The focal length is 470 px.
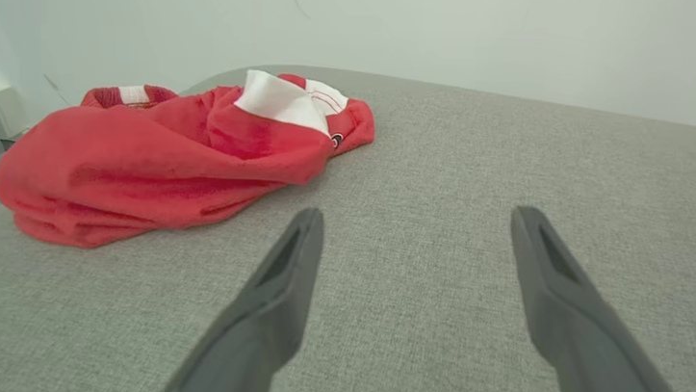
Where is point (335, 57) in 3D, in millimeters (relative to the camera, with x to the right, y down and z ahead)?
(-14, -190, 650)

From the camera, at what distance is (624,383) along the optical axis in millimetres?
61

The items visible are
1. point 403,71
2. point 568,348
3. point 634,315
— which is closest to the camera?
point 568,348

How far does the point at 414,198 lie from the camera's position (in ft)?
0.915

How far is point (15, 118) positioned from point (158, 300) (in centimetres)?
84.1

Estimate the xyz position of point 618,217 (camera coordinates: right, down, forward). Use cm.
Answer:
(16.2, 1.2, 25.9)

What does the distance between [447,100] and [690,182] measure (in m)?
0.206

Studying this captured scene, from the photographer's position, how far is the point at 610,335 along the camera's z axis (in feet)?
0.224

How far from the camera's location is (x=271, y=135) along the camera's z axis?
0.272 metres

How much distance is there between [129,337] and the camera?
218 mm

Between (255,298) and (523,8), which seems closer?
(255,298)

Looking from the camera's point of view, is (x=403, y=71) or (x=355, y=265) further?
(x=403, y=71)

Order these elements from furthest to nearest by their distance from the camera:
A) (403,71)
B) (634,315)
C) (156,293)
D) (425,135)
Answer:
1. (403,71)
2. (425,135)
3. (156,293)
4. (634,315)

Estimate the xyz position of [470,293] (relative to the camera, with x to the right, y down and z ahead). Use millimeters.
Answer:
(60, 47, 219)

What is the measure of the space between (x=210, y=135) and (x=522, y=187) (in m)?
0.190

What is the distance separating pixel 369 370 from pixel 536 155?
0.676 feet

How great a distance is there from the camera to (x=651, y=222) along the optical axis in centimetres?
25.3

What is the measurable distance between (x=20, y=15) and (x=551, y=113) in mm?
818

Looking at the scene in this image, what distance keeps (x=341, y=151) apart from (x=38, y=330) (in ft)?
0.628

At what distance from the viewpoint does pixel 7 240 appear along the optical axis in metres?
0.282

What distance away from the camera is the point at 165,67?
74.8 cm

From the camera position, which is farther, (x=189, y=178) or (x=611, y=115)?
(x=611, y=115)

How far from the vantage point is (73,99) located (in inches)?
33.02
